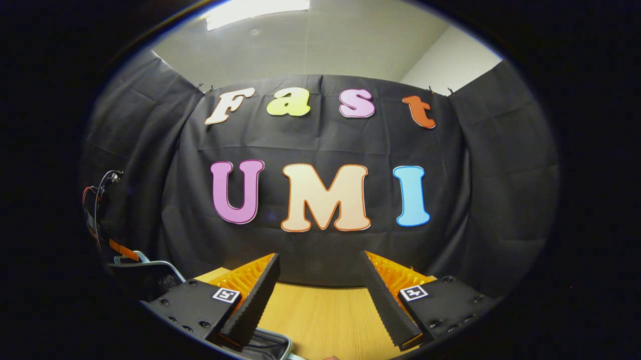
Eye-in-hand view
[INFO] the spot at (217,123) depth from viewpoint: 72 cm
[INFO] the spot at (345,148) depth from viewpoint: 72 cm
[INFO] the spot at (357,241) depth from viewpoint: 63 cm
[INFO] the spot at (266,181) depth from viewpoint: 65 cm
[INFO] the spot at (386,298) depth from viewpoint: 7 cm
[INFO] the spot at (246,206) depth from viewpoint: 62 cm
